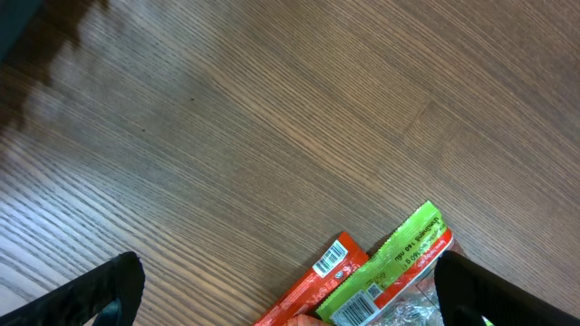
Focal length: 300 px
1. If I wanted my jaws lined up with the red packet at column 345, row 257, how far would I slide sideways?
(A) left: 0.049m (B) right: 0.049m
B
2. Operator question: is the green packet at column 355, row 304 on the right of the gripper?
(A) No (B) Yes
B
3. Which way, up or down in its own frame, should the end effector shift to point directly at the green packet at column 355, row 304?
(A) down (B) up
A
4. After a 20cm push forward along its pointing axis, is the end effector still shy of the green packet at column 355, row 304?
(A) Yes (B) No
B
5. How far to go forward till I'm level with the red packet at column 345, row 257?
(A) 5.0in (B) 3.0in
A
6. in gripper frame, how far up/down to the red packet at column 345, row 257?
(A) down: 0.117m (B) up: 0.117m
A
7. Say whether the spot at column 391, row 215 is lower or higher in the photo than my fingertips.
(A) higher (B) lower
A
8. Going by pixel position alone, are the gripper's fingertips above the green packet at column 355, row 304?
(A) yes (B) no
A
